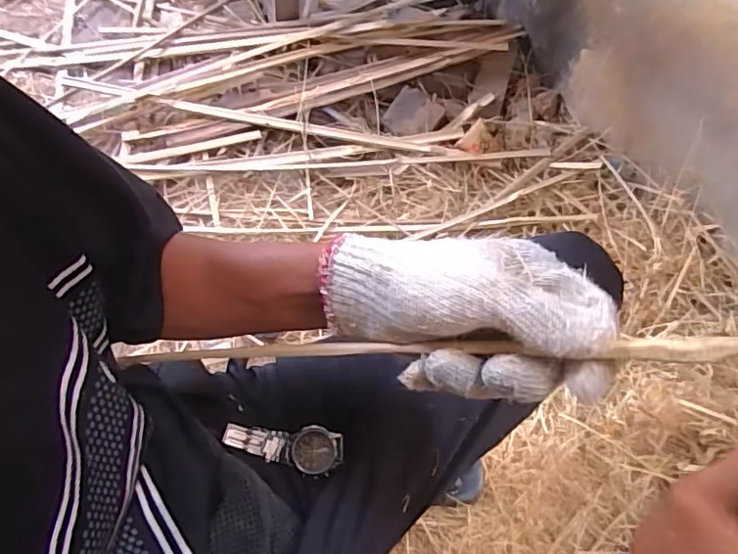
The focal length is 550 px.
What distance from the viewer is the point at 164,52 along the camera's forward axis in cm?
114.7

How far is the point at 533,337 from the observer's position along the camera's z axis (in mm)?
244

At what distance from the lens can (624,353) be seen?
0.237m

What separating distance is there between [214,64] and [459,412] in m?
0.930

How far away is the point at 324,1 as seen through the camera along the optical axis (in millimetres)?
1312

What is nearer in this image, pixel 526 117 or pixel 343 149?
pixel 343 149

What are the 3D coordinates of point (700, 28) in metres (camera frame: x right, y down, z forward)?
(0.492, -0.368, 0.817)

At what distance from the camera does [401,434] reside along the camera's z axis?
1.450ft

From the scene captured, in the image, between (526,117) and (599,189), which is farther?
(526,117)

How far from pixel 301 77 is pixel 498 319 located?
1.026 metres

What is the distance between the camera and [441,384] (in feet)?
0.902

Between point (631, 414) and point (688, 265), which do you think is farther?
point (688, 265)

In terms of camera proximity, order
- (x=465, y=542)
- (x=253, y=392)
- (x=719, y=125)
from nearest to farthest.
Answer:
(x=253, y=392), (x=465, y=542), (x=719, y=125)

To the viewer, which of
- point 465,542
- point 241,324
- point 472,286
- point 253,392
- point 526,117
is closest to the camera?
point 472,286

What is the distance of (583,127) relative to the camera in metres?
1.088

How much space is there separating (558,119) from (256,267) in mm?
969

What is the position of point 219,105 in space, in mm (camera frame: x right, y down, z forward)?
(-292, -336, 1075)

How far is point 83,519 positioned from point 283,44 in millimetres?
1034

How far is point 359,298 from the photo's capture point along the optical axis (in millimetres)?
291

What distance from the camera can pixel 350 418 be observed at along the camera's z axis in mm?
455

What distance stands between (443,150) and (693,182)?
0.428 meters

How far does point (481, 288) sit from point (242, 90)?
972 mm

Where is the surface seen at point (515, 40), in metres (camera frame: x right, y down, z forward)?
(0.314, -0.507, 1.180)
